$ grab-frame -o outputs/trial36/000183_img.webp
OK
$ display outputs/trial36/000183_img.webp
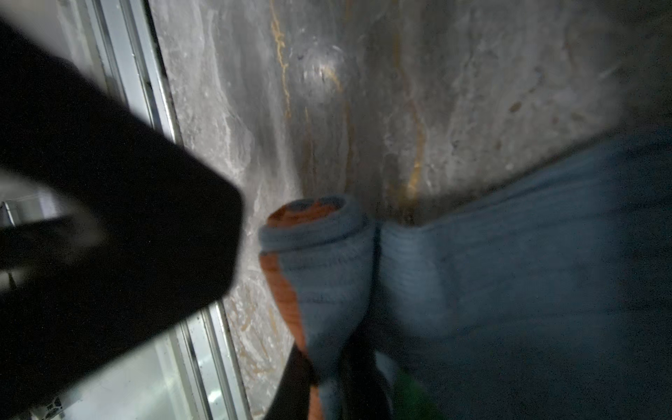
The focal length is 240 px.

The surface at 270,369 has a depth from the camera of 0.131m.
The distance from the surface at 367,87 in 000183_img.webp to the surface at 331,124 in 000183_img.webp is 0.017m.
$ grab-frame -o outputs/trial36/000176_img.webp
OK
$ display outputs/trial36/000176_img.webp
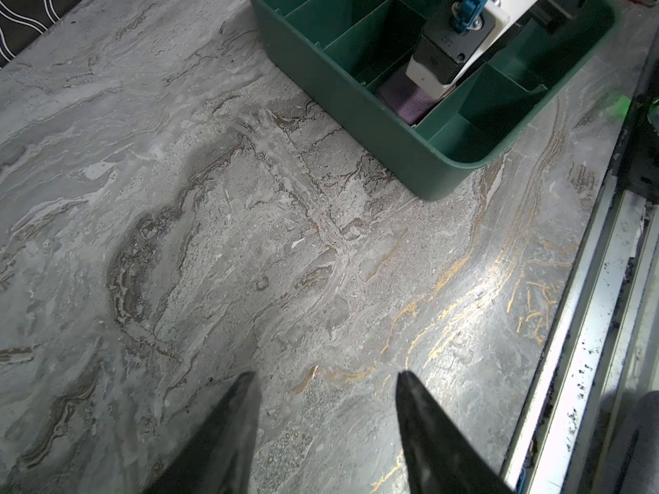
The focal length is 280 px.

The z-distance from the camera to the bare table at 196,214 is 0.296m.
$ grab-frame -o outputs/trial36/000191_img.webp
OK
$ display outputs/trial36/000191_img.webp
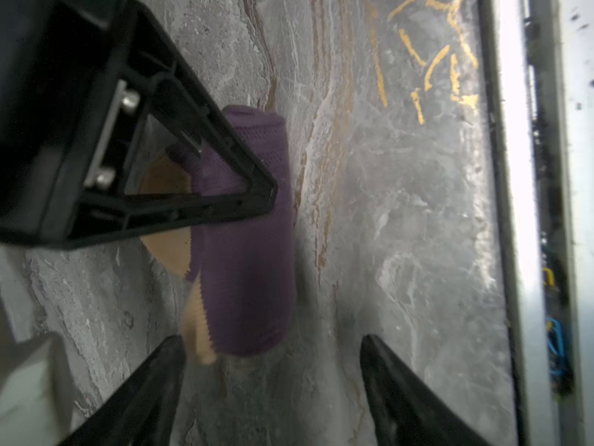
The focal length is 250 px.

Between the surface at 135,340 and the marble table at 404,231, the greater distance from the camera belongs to the surface at 135,340.
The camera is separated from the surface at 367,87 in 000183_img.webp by 0.080m.
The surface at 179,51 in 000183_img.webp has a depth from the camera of 0.121m.
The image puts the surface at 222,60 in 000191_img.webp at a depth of 0.133m.
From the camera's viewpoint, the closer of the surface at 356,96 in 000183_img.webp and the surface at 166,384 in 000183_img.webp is the surface at 356,96 in 000183_img.webp.
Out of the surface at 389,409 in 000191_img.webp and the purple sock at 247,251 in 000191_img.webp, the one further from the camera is the purple sock at 247,251 in 000191_img.webp.
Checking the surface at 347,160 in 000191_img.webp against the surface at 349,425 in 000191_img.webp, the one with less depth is the surface at 347,160 in 000191_img.webp.
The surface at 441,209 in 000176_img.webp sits 0.289m from the camera.
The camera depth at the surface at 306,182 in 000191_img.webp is 0.136m.
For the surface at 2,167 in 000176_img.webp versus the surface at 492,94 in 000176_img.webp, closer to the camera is the surface at 492,94 in 000176_img.webp.
